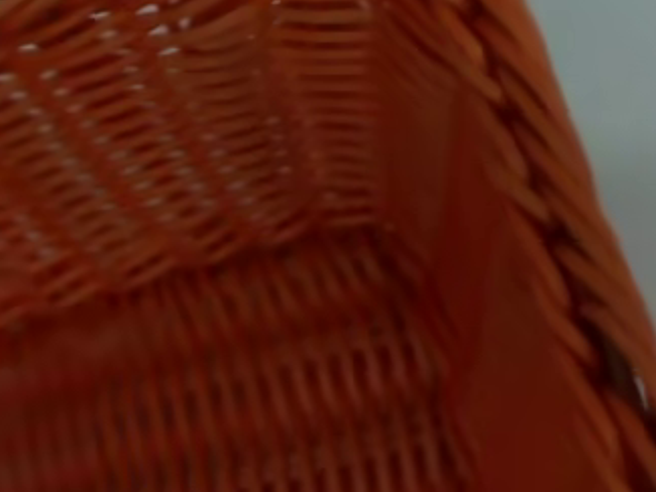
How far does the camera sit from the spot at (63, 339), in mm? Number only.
328
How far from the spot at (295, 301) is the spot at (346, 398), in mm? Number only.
30
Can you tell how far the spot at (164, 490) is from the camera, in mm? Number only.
302
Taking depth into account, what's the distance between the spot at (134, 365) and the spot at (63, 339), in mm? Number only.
23
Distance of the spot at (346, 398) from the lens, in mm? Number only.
296
